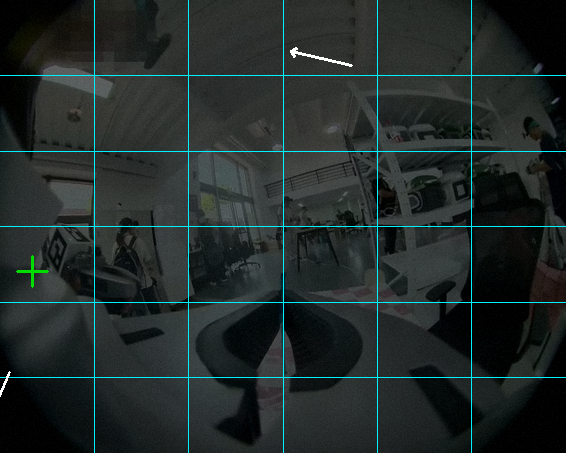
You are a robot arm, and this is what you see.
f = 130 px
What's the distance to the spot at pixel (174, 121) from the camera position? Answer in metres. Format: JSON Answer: {"estimate_m": 1.31}
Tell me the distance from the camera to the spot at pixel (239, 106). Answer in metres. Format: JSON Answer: {"estimate_m": 1.40}
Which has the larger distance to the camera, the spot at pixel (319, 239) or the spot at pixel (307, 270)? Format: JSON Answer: {"estimate": "spot at pixel (319, 239)"}
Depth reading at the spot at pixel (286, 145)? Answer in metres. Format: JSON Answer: {"estimate_m": 5.96}
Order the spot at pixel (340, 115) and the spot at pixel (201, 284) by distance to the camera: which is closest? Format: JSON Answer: {"estimate": "spot at pixel (201, 284)"}
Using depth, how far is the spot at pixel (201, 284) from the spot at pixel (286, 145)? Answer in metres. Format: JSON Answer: {"estimate_m": 6.57}
